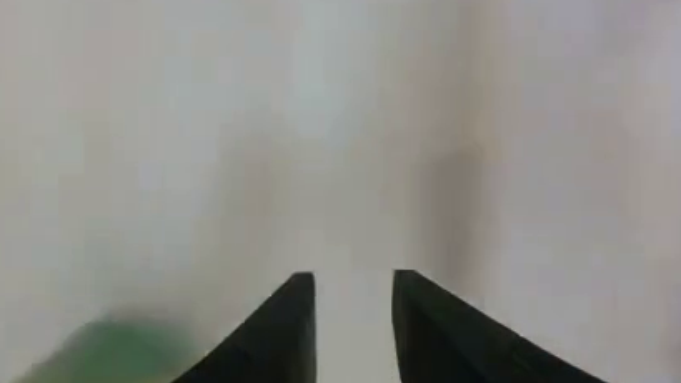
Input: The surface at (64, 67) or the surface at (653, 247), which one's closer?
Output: the surface at (64, 67)
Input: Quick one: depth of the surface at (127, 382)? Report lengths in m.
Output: 0.180 m
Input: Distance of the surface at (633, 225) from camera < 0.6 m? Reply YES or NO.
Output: YES
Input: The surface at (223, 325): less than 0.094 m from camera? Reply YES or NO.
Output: NO
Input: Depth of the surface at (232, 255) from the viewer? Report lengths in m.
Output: 0.203 m
